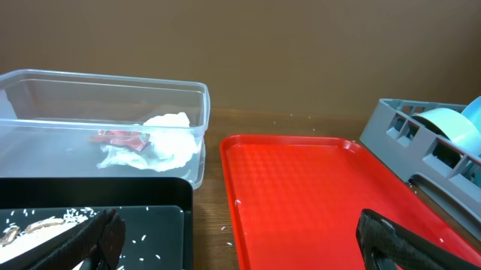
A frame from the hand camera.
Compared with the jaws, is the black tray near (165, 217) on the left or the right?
Left
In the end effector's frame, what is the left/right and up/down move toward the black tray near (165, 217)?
0.093 meters left; 0.152 meters down
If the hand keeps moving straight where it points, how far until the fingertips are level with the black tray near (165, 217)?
0.155 meters
